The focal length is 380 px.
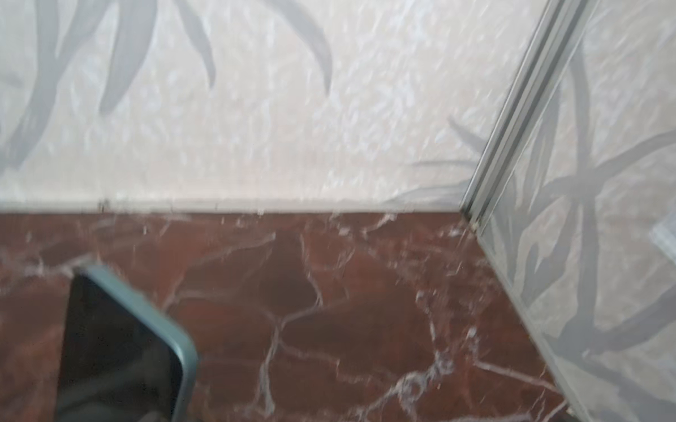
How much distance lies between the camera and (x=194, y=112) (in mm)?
427

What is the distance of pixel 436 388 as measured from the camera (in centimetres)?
33.9

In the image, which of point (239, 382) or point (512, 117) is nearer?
point (239, 382)

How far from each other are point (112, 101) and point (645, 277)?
54.3 centimetres

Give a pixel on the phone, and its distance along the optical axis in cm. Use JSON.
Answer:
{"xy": [112, 359], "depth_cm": 16.8}

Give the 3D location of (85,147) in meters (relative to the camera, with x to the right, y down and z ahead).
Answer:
(-0.276, -0.065, 0.432)

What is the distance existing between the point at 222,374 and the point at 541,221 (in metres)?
0.392

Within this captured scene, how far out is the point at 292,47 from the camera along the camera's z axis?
0.403 metres

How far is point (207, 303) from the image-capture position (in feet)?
1.216

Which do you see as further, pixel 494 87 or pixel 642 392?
pixel 494 87

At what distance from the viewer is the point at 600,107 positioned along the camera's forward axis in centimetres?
38.3

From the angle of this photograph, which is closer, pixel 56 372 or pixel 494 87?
pixel 56 372

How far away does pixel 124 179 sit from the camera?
0.461 meters

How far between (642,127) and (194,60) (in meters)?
0.435

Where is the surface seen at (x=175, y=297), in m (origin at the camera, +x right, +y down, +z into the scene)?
(-0.153, 0.077, 0.370)

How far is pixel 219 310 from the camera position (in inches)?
14.46

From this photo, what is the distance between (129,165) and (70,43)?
129 millimetres

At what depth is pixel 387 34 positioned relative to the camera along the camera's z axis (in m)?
0.409
